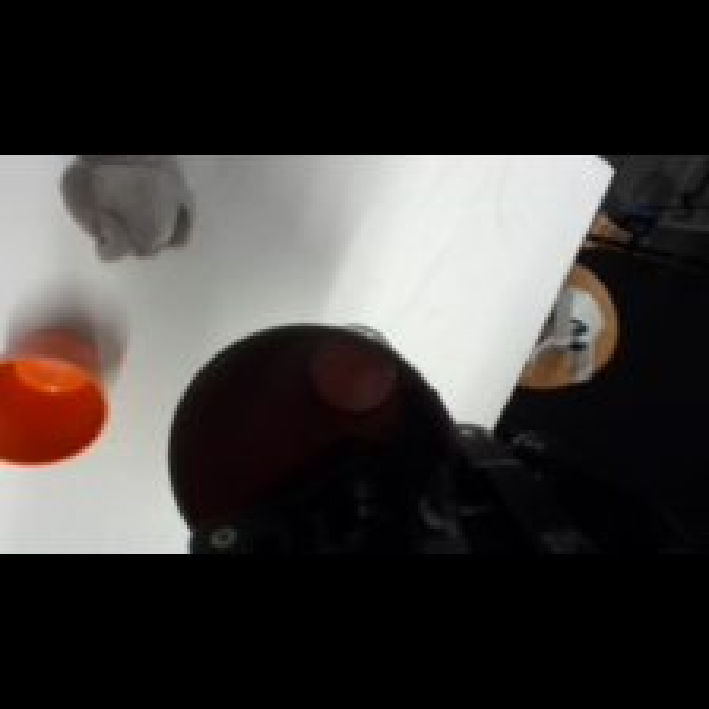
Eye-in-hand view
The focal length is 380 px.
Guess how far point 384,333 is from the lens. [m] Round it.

0.45 metres.

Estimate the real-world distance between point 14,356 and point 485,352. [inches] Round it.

20 inches.

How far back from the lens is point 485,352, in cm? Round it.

55 centimetres.

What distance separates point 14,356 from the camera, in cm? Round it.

23 centimetres.

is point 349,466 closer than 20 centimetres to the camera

Yes.

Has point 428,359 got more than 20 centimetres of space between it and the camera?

Yes.

